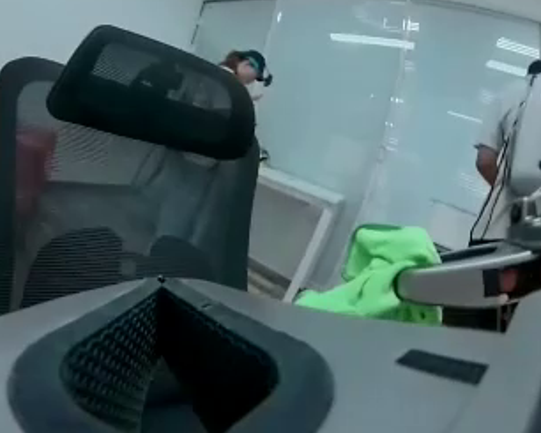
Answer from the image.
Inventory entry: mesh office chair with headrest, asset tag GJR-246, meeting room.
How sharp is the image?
Somewhat soft and blurry
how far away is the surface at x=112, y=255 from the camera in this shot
~34.5 centimeters
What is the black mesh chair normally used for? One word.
Sitting
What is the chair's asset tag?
The chair's asset tag is GJR-246.
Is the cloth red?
No, the cloth is bright green.
